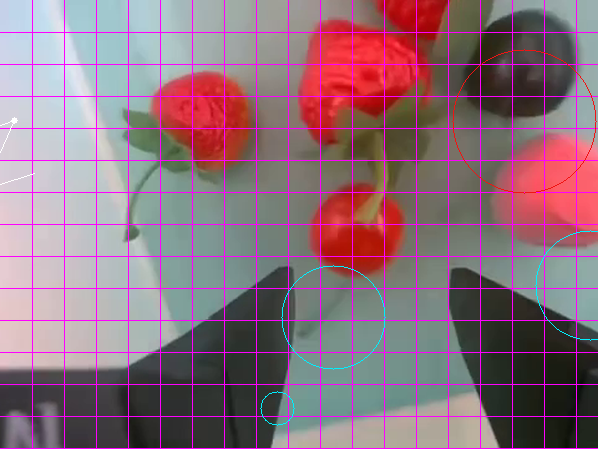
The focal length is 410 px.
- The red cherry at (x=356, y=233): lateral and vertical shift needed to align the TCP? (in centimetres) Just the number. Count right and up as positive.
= (-0.3, 1.6)
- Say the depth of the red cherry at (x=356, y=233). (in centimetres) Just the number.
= 10.6
